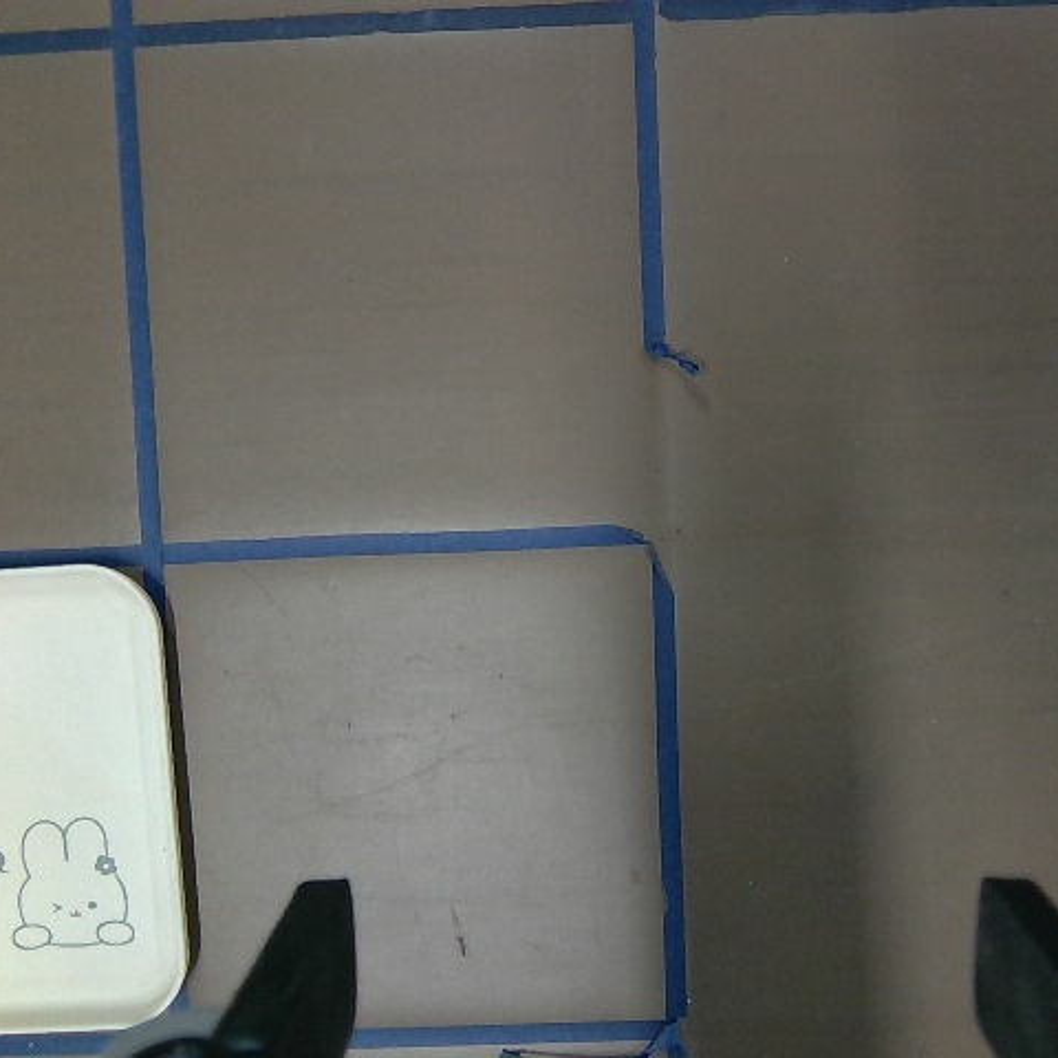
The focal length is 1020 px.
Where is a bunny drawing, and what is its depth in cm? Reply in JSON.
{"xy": [73, 904], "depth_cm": 49.0}
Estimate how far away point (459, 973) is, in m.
0.491
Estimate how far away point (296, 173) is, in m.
0.471
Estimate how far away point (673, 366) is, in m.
0.474
